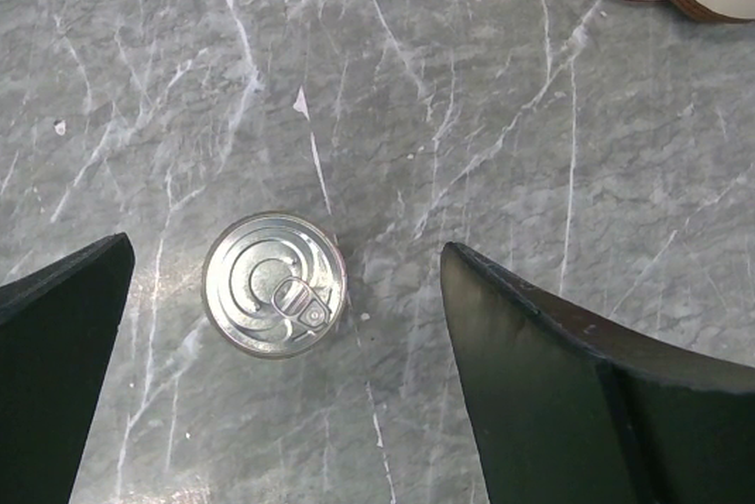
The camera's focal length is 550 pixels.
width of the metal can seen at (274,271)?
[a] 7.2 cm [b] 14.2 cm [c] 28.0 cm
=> a
